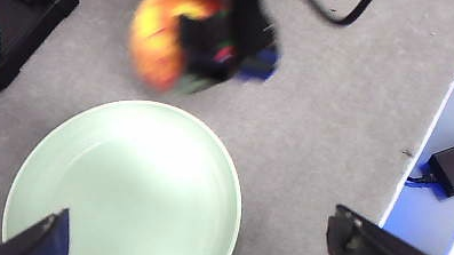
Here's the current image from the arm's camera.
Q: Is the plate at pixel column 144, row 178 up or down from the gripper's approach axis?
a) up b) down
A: b
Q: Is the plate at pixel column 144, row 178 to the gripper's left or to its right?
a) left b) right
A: a
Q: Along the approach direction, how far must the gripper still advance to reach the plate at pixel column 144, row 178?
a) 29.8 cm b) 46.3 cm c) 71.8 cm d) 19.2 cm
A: a
